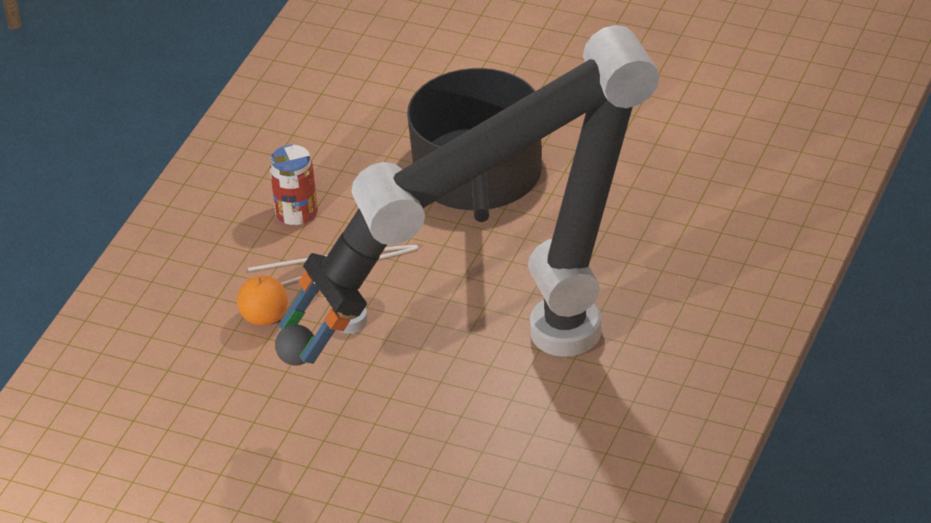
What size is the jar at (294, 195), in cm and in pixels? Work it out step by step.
Real size ~ 12.0 cm
Edges: (289, 145), (297, 224)
Size in the image = sqrt((297 - 289)**2 + (224 - 145)**2) = 79 px
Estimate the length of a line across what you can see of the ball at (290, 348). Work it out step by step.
Real size ~ 5.4 cm
Edges: (287, 363), (298, 324)
Size in the image = sqrt((298 - 287)**2 + (363 - 324)**2) = 41 px
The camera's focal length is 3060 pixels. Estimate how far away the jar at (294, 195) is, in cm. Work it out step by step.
Depth = focal length * real size / size in the image = 3060 * 12.0 / 79 = 464.8 cm
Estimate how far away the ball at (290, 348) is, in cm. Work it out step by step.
Depth = focal length * real size / size in the image = 3060 * 5.4 / 41 = 403.0 cm
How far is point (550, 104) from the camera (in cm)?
404.1
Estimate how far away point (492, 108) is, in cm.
466.6
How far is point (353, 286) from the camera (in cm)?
411.8
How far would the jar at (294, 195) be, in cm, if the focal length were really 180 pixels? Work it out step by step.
Depth = focal length * real size / size in the image = 180 * 12.0 / 79 = 27.3 cm
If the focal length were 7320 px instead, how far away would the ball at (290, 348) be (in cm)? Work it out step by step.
Depth = focal length * real size / size in the image = 7320 * 5.4 / 41 = 964.1 cm
